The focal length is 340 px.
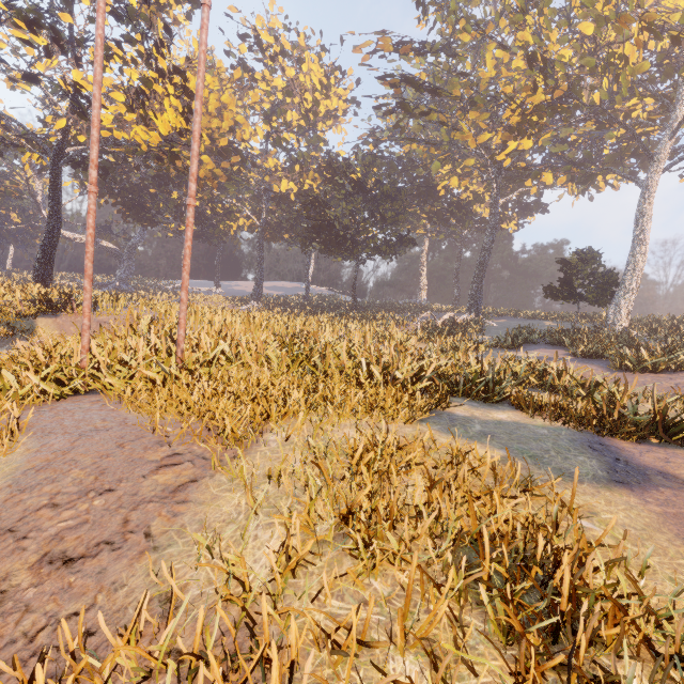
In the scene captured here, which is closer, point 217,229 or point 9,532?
point 9,532

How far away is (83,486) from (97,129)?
7353 mm

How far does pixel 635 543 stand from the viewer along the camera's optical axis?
3293 millimetres

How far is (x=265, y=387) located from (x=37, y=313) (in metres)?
16.8

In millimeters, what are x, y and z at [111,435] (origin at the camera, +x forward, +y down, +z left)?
(5031, 1376, 3388)

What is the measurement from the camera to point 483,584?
243 centimetres

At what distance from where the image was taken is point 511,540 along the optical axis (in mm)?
2951

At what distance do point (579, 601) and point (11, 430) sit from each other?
7385mm

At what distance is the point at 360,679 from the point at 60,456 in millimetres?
4506

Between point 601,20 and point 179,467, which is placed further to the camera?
point 601,20

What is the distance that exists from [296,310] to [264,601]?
138 feet

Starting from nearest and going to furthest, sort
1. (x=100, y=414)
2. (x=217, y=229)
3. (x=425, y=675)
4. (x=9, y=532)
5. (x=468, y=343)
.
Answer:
(x=425, y=675) → (x=9, y=532) → (x=100, y=414) → (x=468, y=343) → (x=217, y=229)

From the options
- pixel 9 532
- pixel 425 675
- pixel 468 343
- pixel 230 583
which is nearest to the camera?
pixel 425 675

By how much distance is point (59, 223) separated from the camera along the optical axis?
26.3m

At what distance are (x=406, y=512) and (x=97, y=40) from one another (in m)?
10.4

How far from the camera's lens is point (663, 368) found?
12812mm

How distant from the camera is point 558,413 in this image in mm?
7492

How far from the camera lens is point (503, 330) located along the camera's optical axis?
30.4 metres

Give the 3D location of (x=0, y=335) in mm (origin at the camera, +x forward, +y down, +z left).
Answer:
(15250, -310, 15226)

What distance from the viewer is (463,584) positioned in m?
2.40

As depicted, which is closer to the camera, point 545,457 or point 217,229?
point 545,457

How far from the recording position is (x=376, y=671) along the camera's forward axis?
2.03 metres

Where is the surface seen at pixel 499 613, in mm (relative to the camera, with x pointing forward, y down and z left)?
(2182, 1735, -1006)
